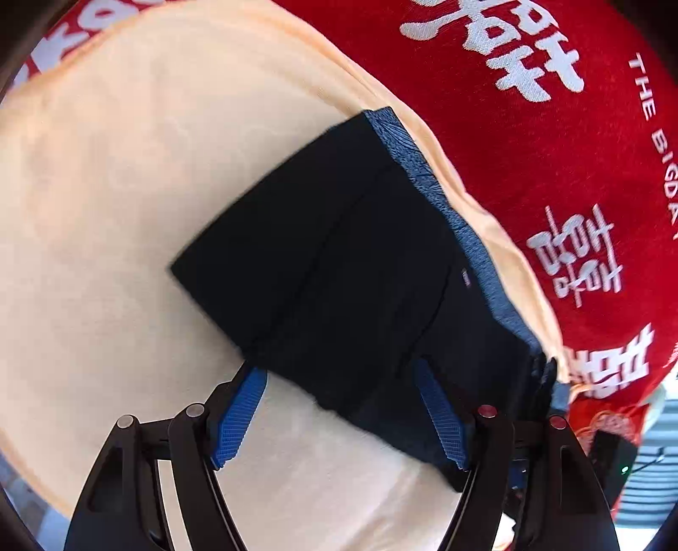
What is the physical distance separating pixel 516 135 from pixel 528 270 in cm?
18.4

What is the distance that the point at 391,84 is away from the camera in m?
0.20

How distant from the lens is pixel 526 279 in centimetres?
30.2

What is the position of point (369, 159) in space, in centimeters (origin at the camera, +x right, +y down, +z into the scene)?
(1.7, -8.0, 14.6)

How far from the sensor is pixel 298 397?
13.4 centimetres

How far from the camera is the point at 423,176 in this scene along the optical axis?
0.547 feet

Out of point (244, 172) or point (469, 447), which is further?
point (244, 172)

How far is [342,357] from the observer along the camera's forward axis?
13.5 centimetres

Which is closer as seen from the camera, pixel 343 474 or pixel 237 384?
pixel 237 384

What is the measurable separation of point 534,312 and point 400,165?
0.34 metres

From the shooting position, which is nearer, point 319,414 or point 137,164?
point 137,164

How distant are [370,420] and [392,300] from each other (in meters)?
0.08

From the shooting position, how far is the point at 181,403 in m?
0.10

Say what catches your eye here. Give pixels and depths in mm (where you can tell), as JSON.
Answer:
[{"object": "cream cloth", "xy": [127, 190], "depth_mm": 90}, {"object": "green light", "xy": [624, 470]}]

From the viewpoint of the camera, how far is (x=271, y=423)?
123mm

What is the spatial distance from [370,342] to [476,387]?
0.498ft

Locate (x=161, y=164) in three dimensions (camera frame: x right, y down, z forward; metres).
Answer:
(-0.093, -0.065, 0.100)

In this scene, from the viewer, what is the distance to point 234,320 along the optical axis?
113mm
